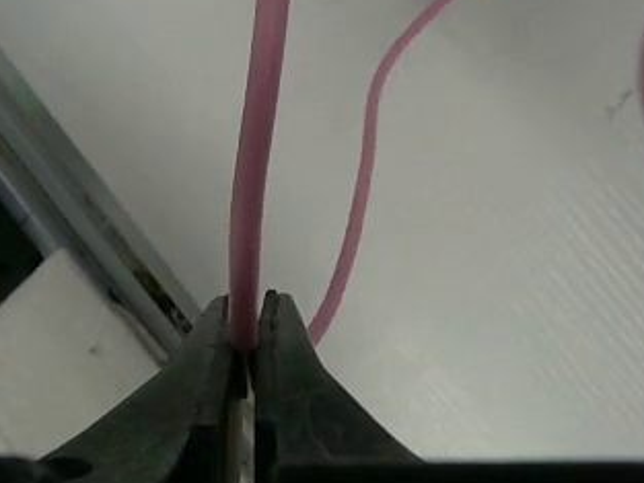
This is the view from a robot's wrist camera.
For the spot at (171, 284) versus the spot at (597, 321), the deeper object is the spot at (171, 284).
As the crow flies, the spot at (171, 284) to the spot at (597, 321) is 18 centimetres.
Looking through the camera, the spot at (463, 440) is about 34 centimetres away.
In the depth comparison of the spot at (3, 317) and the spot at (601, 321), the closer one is the spot at (601, 321).
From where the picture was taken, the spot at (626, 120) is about 31 centimetres away.
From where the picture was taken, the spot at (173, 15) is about 35 centimetres away.
